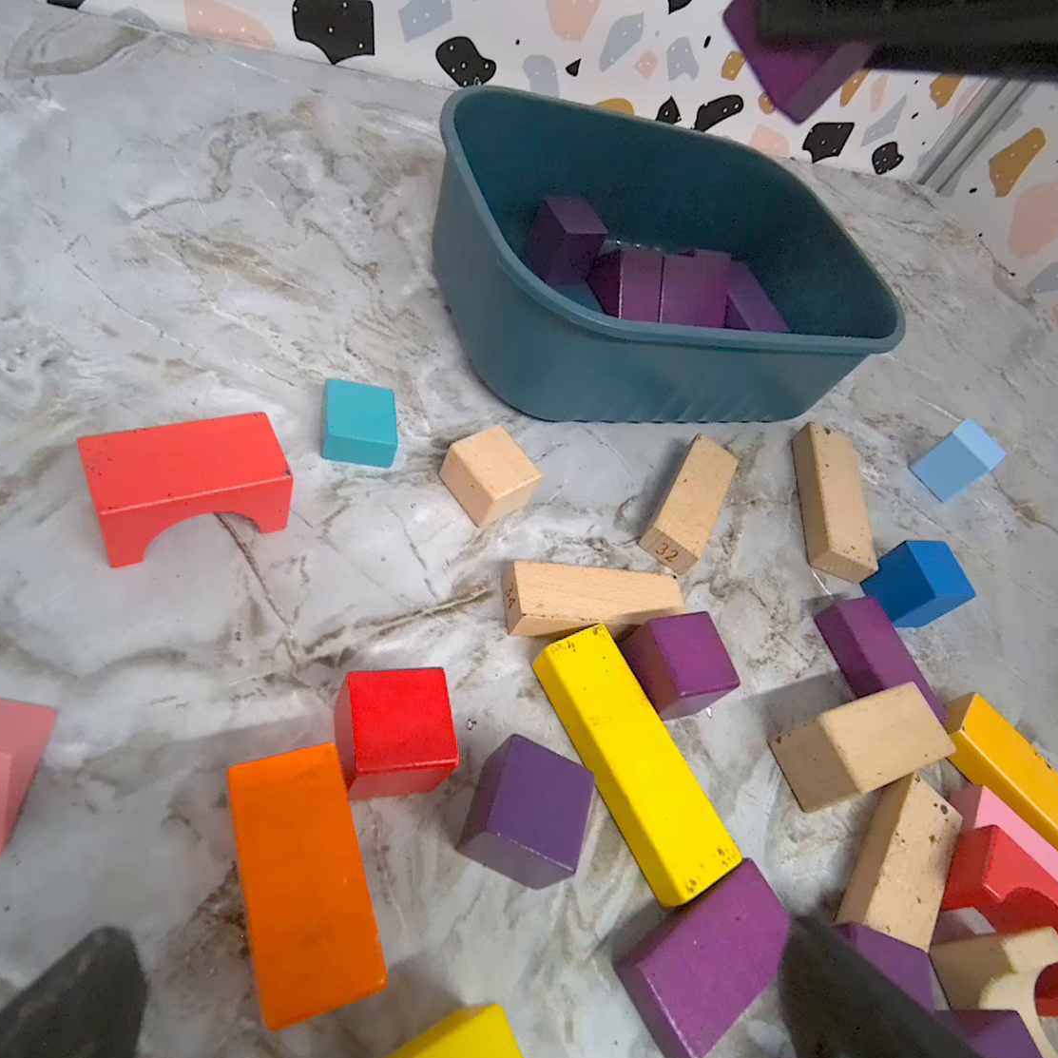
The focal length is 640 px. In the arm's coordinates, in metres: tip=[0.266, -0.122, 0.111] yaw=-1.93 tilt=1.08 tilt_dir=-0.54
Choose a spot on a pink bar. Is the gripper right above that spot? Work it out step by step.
Pink bar: at (982, 810)
Spot straight below the gripper: (374, 980)
Gap right in the image ≈ 0.242 m
Gap up in the image ≈ 0.059 m
Image right, in the arm's axes = (cos(yaw), sin(yaw)) = (cos(-1.93), sin(-1.93)) = (-0.352, -0.936)
Image up, in the arm's axes = (-sin(yaw), cos(yaw)) = (0.936, -0.352)
Move = gap right * image right + gap up * image up = 0.242 * (-0.352, -0.936) + 0.059 * (0.936, -0.352) = (-0.030, -0.247) m
Goal = tip + move = (0.266, -0.122) + (-0.030, -0.247) = (0.236, -0.369) m
Distance to move = sqrt((-0.030)^2 + (-0.247)^2) = 0.249 m
Lined up (within 0.02 m)? 0.249 >= 0.02, so no
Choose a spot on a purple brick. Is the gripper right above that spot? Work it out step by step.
Purple brick: at (697, 971)
Spot straight below the gripper: (374, 980)
Gap right in the image ≈ 0.100 m
Gap up in the image ≈ 0.004 m
Image right, in the arm's axes = (cos(yaw), sin(yaw)) = (cos(-1.93), sin(-1.93)) = (-0.352, -0.936)
Image up, in the arm's axes = (-sin(yaw), cos(yaw)) = (0.936, -0.352)
Move = gap right * image right + gap up * image up = 0.100 * (-0.352, -0.936) + 0.004 * (0.936, -0.352) = (-0.031, -0.095) m
Goal = tip + move = (0.266, -0.122) + (-0.031, -0.095) = (0.235, -0.217) m
Distance to move = sqrt((-0.031)^2 + (-0.095)^2) = 0.100 m
Lined up (within 0.02 m)? 0.100 >= 0.02, so no
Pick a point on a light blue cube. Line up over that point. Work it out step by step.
Light blue cube: at (970, 453)
Spot straight below the gripper: (374, 980)
Gap right in the image ≈ 0.322 m
Gap up in the image ≈ 0.246 m
Image right, in the arm's axes = (cos(yaw), sin(yaw)) = (cos(-1.93), sin(-1.93)) = (-0.352, -0.936)
Image up, in the arm's axes = (-sin(yaw), cos(yaw)) = (0.936, -0.352)
Move = gap right * image right + gap up * image up = 0.322 * (-0.352, -0.936) + 0.246 * (0.936, -0.352) = (0.117, -0.388) m
Goal = tip + move = (0.266, -0.122) + (0.117, -0.388) = (0.383, -0.510) m
Distance to move = sqrt(0.117^2 + (-0.388)^2) = 0.405 m
Lined up already (within 0.02 m)? 0.405 >= 0.02, so no
